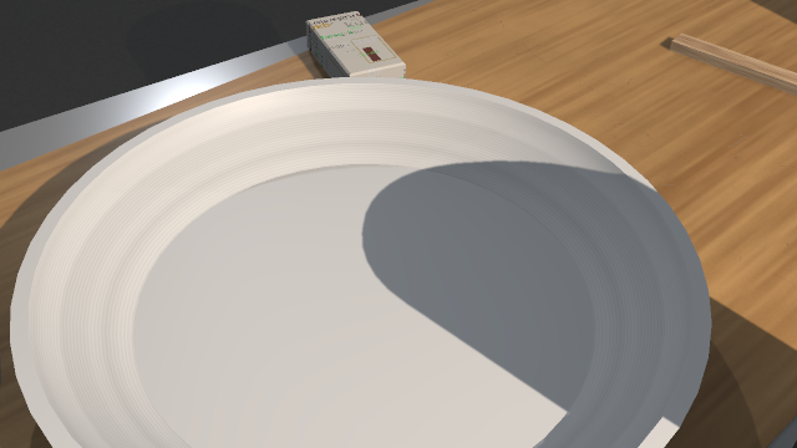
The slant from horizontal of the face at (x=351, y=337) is 0°.
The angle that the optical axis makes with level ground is 41°.
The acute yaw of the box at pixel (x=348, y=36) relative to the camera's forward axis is 26°.
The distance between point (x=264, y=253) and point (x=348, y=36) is 129 mm.
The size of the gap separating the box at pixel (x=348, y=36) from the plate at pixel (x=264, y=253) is 25 mm.
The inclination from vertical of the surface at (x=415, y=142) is 54°.
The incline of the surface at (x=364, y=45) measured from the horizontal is 0°.
